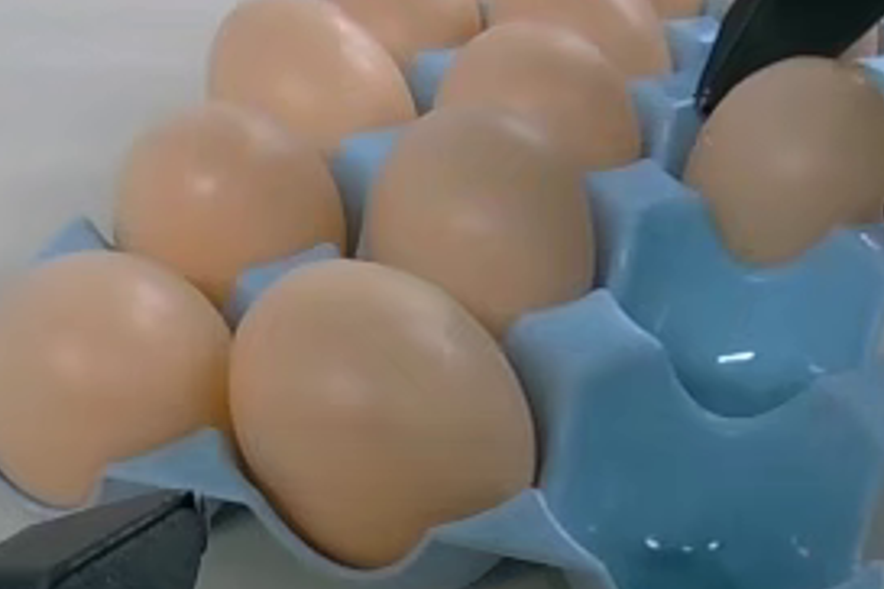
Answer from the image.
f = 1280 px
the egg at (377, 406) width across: 3.8 centimeters.
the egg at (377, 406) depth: 16.8 centimeters.
